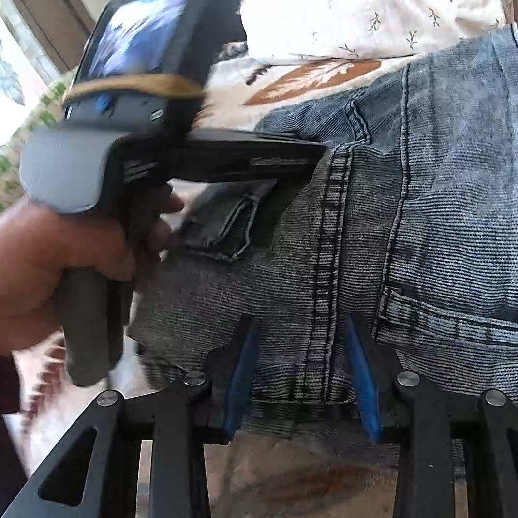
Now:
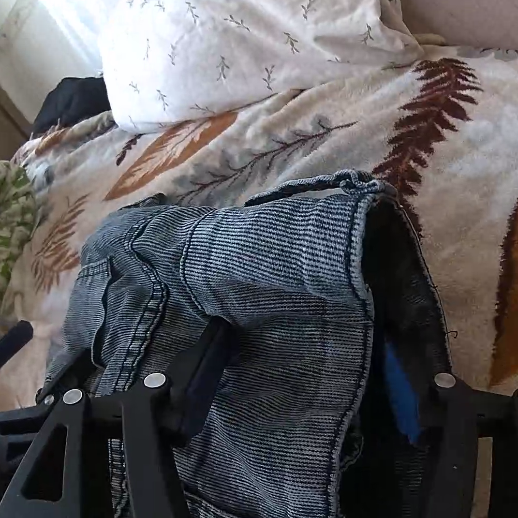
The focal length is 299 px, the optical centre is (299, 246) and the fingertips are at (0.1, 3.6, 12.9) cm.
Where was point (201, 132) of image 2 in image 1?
[346, 68]
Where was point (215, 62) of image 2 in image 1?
[369, 15]
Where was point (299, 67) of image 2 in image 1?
[436, 38]
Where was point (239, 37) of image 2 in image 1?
[392, 2]
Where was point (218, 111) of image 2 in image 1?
[362, 57]
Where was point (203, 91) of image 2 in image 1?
[354, 36]
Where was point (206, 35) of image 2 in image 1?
out of view
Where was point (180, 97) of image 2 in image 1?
[331, 37]
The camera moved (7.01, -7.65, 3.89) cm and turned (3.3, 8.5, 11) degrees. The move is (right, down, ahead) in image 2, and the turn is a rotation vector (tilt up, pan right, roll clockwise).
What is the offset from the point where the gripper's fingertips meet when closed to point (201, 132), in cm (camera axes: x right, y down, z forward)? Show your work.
Match in image 1: (346, 68)
Lens distortion: too large to triangulate
Estimated depth ≈ 27.4 cm
Right of the camera ≈ -9.9 cm
Down from the camera ≈ -11.5 cm
Offset = (right, down, depth) - fingertips = (-9.9, -11.5, 27.4) - (0.1, 3.6, 12.9) = (-10.0, -15.1, 14.5) cm
Between the fingers? no
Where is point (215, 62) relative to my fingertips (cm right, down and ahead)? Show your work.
Match in image 1: (369, 15)
Lens distortion: too large to triangulate
Estimated depth ≈ 23.5 cm
Right of the camera ≈ -7.9 cm
Down from the camera ≈ -17.5 cm
Offset = (right, down, depth) - fingertips = (-7.9, -17.5, 23.5) - (0.1, 3.6, 12.9) = (-8.0, -21.1, 10.6) cm
Between the fingers? no
